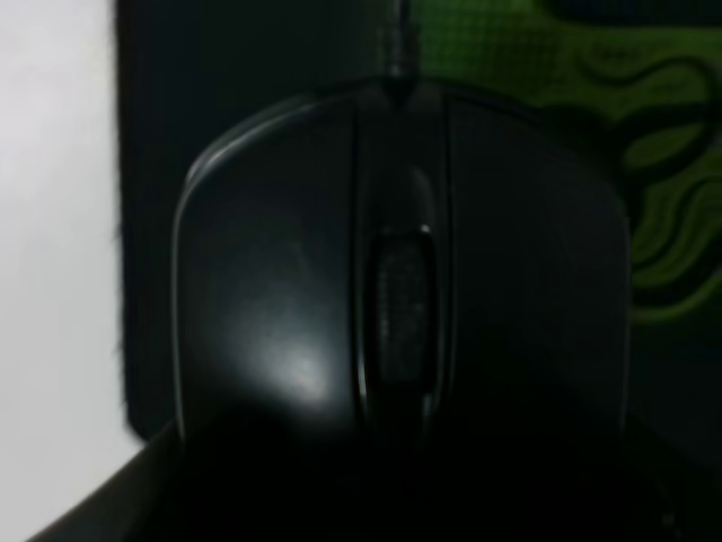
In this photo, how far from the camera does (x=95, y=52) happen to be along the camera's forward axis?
16.1 cm

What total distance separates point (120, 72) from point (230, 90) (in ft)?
0.085

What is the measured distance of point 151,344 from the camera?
0.590 feet

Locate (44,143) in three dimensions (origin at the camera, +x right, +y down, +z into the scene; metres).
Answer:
(-0.076, -0.029, 0.166)

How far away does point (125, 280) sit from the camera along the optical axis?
0.575 ft

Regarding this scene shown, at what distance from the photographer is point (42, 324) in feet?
0.586

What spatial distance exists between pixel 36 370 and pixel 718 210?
17.9 cm

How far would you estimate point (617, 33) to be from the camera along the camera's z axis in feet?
0.522

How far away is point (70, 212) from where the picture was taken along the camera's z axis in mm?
171

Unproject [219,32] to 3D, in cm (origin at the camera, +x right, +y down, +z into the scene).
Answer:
(-3.2, -5.4, 15.9)

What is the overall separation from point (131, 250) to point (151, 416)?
0.046m

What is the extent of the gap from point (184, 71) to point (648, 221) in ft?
0.389

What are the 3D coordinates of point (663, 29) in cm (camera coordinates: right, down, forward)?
(7.0, -5.4, 15.9)

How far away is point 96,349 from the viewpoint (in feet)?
0.592

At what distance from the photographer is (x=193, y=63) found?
0.161 meters

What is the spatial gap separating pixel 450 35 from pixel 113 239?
0.314ft

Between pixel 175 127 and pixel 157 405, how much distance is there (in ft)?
0.242

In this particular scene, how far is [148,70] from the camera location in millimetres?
161
